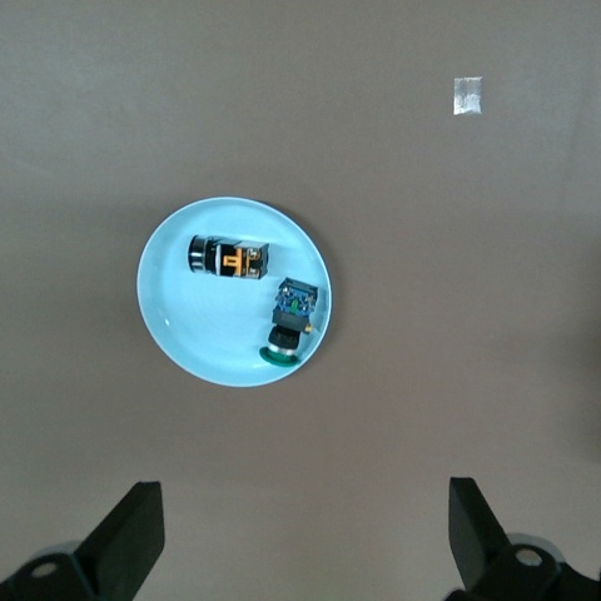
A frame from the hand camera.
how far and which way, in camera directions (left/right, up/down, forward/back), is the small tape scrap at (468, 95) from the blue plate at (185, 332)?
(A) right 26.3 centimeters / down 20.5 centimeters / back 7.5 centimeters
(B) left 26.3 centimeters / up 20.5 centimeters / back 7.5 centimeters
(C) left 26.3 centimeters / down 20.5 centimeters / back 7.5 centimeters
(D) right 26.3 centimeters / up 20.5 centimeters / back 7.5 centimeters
D
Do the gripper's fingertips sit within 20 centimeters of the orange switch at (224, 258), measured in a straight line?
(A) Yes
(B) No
B
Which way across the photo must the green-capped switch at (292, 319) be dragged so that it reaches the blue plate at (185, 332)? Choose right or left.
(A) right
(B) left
B
